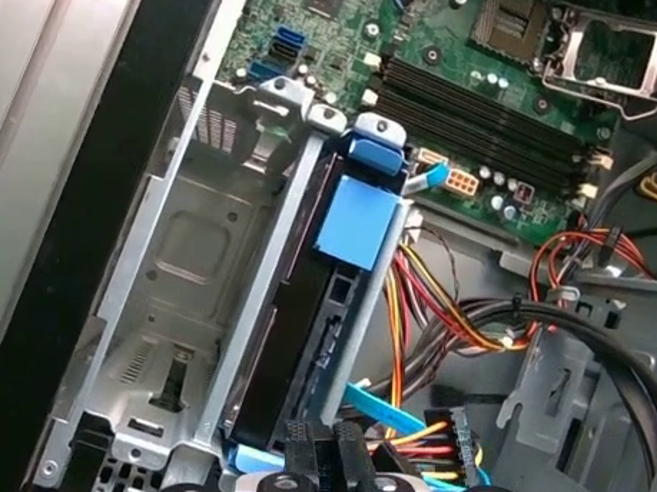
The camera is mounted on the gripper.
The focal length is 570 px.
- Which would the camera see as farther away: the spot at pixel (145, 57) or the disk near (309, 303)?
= disk near (309, 303)
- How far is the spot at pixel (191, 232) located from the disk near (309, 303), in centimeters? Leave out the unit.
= 15.9
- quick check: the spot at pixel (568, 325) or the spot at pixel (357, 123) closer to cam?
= spot at pixel (357, 123)
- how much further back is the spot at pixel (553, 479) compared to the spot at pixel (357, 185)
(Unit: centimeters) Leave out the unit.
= 12.1
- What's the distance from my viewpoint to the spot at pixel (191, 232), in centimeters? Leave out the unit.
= 32.5
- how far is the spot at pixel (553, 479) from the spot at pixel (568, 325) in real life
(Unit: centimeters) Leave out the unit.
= 8.3
